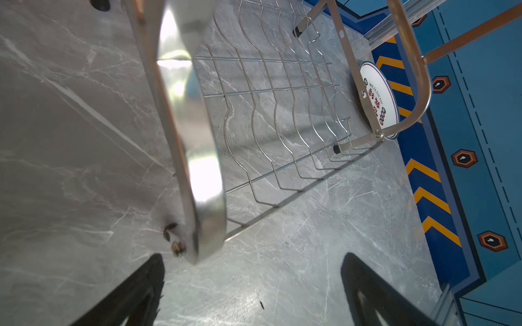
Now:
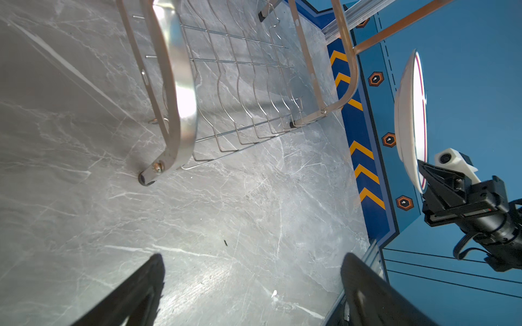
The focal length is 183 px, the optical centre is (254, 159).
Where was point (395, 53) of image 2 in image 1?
[467, 51]
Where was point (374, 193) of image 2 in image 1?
[444, 224]
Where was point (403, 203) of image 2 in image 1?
[490, 241]
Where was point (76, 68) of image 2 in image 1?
[104, 116]
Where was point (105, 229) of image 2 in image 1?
hidden
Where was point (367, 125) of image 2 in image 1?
[428, 141]
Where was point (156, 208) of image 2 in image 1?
[183, 268]
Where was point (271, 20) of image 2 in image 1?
[309, 35]
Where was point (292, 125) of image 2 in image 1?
[337, 150]
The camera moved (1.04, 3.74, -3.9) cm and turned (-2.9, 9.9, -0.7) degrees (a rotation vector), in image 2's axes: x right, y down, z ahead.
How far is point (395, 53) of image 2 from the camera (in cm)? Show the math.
Same point in image 1: (467, 51)
Lens distortion: small, but non-square pixels can throw off triangulation
Depth by eye ≈ 57.2 cm
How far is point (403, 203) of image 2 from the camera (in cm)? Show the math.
Same point in image 1: (490, 241)
Lens distortion: small, but non-square pixels can throw off triangulation
Depth by eye ≈ 59.5 cm
